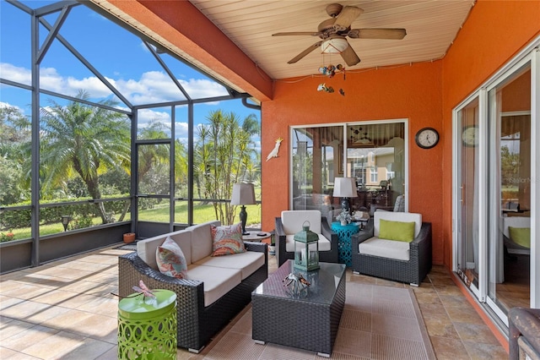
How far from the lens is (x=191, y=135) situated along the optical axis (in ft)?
19.4

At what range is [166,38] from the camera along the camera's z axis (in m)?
2.96

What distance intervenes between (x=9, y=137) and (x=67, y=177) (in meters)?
1.10

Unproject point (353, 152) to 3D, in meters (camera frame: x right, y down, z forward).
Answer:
(1.46, -0.48, 5.00)

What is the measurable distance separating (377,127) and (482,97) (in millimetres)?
2016

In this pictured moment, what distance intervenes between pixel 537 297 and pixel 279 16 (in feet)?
11.0

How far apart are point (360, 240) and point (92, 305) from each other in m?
3.39

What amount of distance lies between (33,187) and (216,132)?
308cm

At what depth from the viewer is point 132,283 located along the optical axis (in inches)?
96.5

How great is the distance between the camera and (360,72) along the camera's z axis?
4859 millimetres

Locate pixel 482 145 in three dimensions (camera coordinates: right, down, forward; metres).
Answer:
(2.11, -0.34, 2.85)

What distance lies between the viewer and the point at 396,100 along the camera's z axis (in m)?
4.70

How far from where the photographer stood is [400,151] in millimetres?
4777

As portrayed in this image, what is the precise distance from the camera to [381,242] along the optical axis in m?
4.03

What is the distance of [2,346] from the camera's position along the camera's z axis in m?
2.35

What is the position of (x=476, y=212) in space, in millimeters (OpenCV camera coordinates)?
(2246, 354, 3131)

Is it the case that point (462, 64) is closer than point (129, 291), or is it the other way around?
point (129, 291)

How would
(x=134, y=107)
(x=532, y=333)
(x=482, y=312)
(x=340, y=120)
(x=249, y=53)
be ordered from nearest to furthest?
(x=532, y=333), (x=482, y=312), (x=249, y=53), (x=340, y=120), (x=134, y=107)

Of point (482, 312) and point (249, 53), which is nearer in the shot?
point (482, 312)

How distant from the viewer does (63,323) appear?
2.72 meters

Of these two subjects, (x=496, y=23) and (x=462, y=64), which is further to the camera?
(x=462, y=64)

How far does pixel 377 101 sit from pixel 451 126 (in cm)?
120

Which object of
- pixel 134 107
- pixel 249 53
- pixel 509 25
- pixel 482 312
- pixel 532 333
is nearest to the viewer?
pixel 532 333
